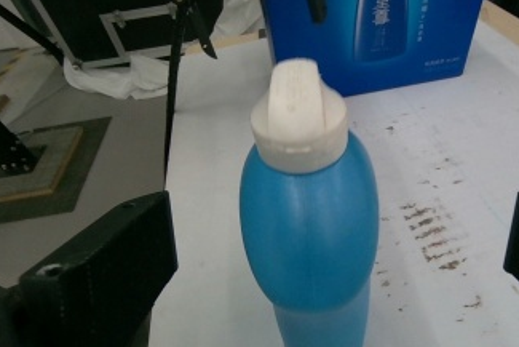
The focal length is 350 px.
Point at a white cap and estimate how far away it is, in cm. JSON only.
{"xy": [299, 123], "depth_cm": 10.5}
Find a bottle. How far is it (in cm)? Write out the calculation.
Position in the image: (309, 200)
Edges: (240, 217), (377, 217)
Size in pixels = 377 − 240 = 137 px
Actual size ≈ 4.8 cm
Depth = focal length × actual size / size in pixels = 350 × 4.8 / 137 = 12.3 cm
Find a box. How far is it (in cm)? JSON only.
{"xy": [384, 39], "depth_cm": 40.0}
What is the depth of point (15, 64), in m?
2.135
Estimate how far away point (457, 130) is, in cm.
38.4
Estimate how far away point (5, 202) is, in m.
1.317
